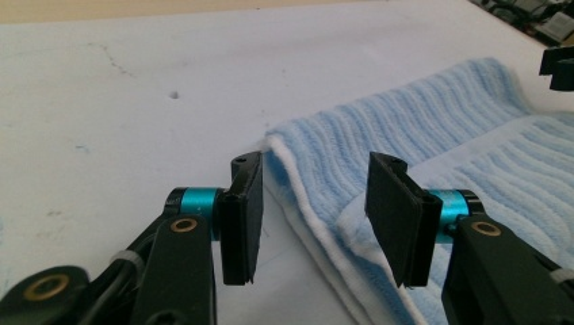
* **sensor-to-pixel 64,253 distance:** 11 centimetres
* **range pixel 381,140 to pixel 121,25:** 20 centimetres
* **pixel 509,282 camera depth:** 5 centimetres
